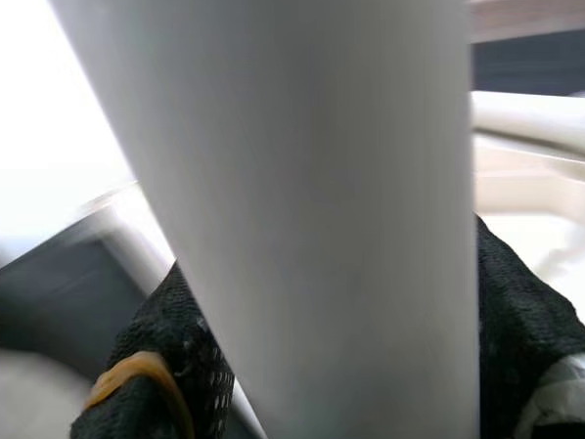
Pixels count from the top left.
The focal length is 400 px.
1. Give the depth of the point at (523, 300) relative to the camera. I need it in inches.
2.4
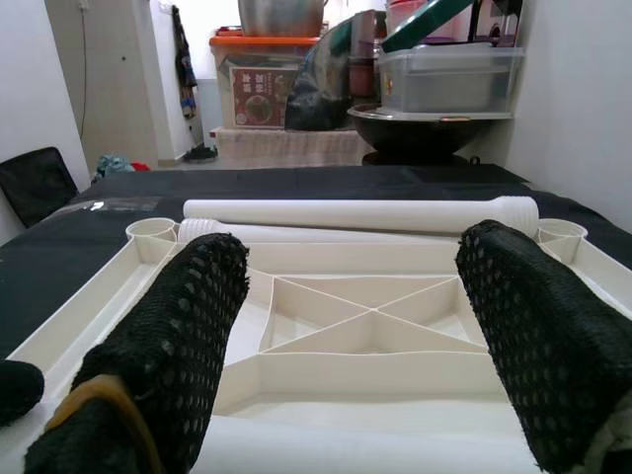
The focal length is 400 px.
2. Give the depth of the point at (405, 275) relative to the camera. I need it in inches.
15.0
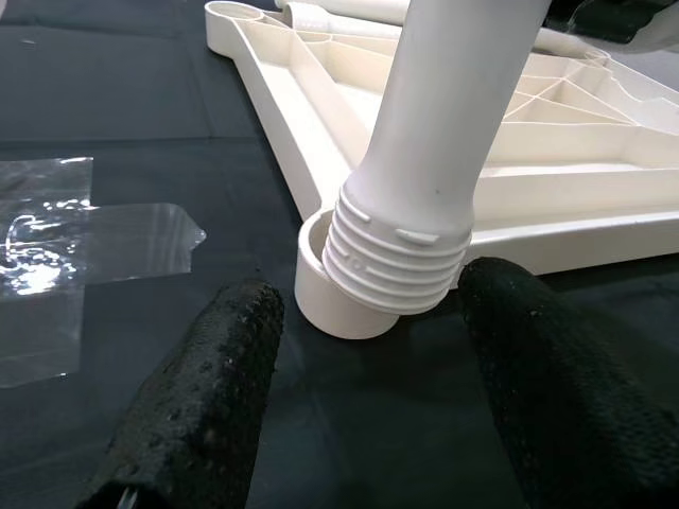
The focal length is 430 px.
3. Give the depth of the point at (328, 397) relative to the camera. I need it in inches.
6.2
